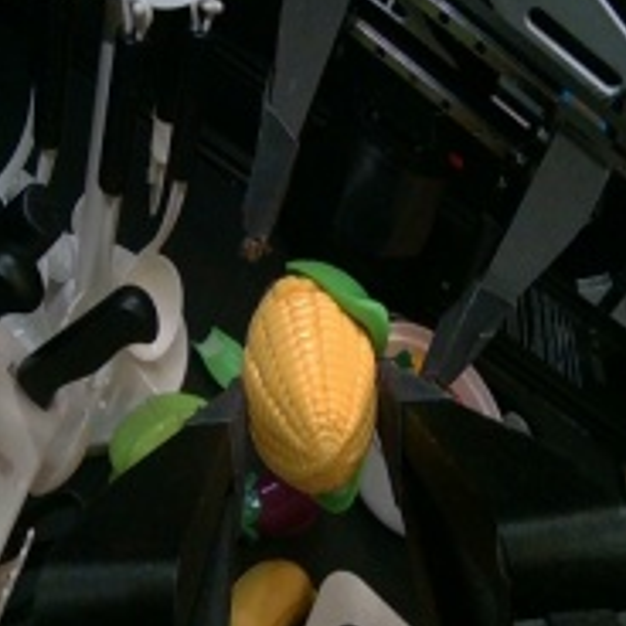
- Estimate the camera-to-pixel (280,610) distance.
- 23 cm.
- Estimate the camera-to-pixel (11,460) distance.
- 15 cm.
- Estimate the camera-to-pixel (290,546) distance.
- 27 cm.
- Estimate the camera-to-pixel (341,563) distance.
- 28 cm.
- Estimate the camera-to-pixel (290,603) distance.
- 24 cm.
